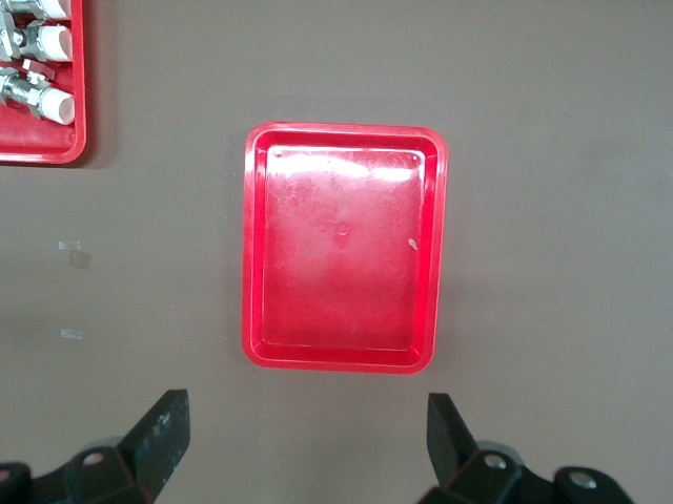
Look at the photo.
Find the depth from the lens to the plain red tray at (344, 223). Approximately 571 millimeters.
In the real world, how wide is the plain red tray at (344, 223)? Approximately 264 millimeters.
